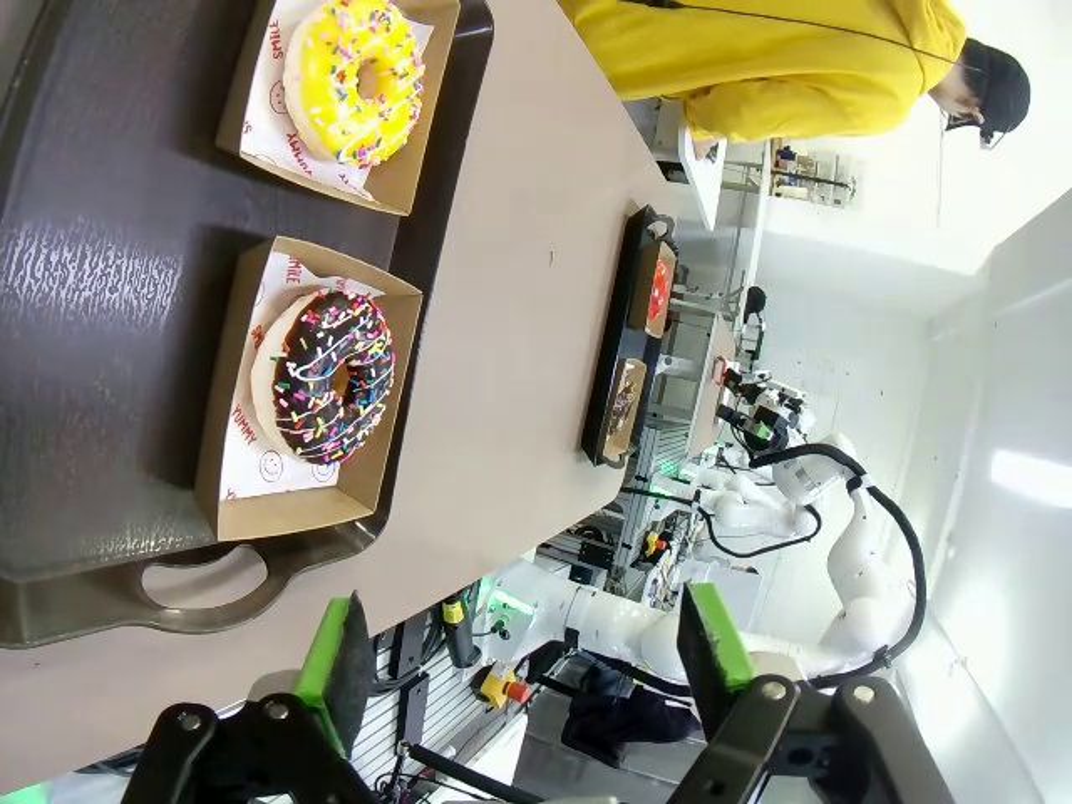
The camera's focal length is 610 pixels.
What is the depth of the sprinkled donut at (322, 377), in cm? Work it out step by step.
True span ≈ 8.7 cm
Opposite edges: (296, 454), (349, 294)
Span in the image = √((349 - 296)² + (454 - 294)²) = 169 px
Distance = focal length · true span / span in the image = 610 · 8.7 / 169 = 31.4 cm
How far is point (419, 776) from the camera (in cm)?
91.4
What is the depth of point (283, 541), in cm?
33.7
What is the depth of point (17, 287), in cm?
16.5
